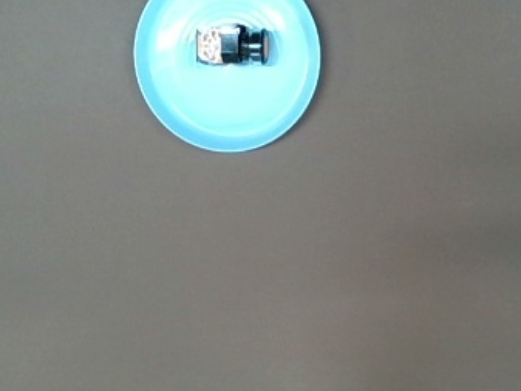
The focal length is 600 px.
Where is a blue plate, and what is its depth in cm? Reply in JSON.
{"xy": [238, 105], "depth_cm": 60.7}
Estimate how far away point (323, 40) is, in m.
0.592
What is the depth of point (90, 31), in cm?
60.9
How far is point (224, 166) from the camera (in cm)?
62.9
